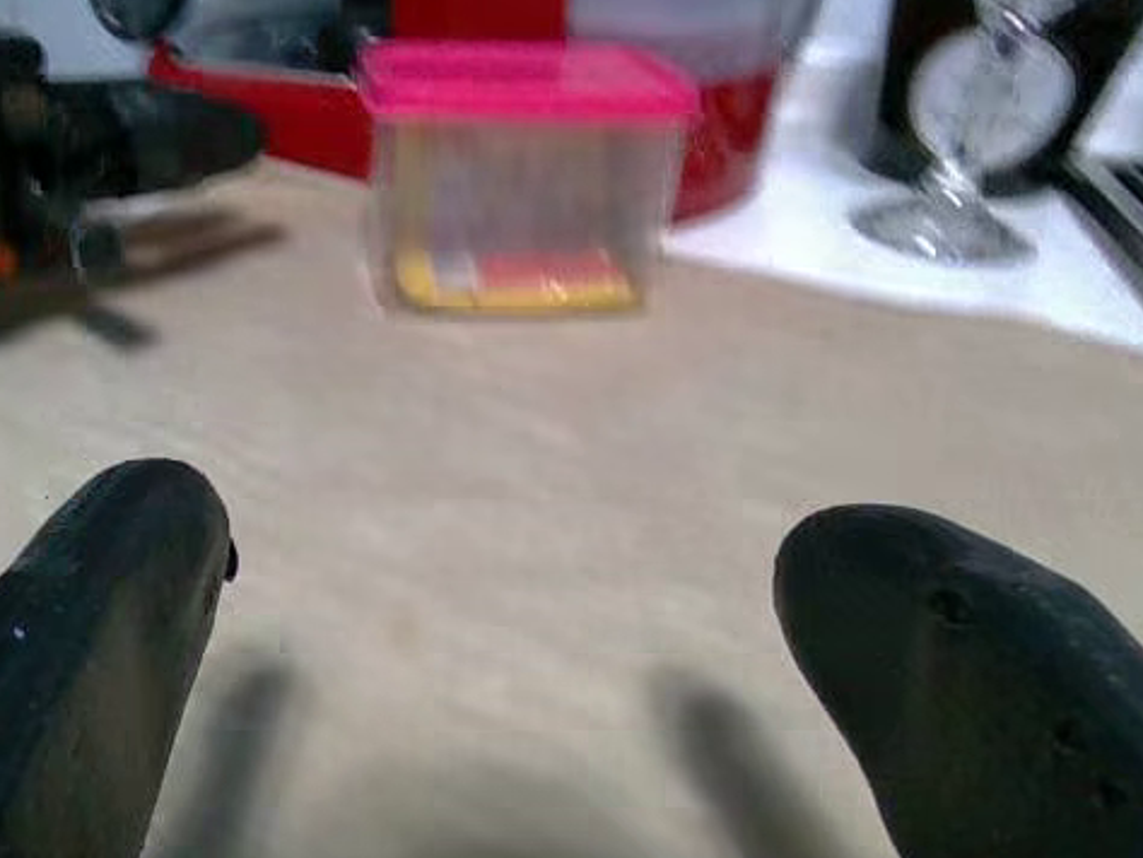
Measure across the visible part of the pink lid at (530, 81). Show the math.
Actual size ≈ 10.0 cm
Opposite edges: (360, 79), (692, 84)
Size in pixels = √((692 − 360)² + (84 − 79)²) = 332 px
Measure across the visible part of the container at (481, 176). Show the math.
Actual size ≈ 9.2 cm
Opposite edges: (373, 175), (674, 180)
Size in pixels = √((674 − 373)² + (180 − 175)²) = 301 px
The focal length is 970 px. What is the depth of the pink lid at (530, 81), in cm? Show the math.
Distance = focal length × actual size ÷ size in pixels = 970 × 10.0 ÷ 332 = 29.2 cm
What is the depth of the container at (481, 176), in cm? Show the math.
Distance = focal length × actual size ÷ size in pixels = 970 × 9.2 ÷ 301 = 29.6 cm
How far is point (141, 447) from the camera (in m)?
0.224
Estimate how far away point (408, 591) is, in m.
0.186
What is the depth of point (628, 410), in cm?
24.9
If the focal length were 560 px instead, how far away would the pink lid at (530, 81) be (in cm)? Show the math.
Distance = focal length × actual size ÷ size in pixels = 560 × 10.0 ÷ 332 = 16.9 cm
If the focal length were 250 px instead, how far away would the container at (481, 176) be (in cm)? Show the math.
Distance = focal length × actual size ÷ size in pixels = 250 × 9.2 ÷ 301 = 7.6 cm
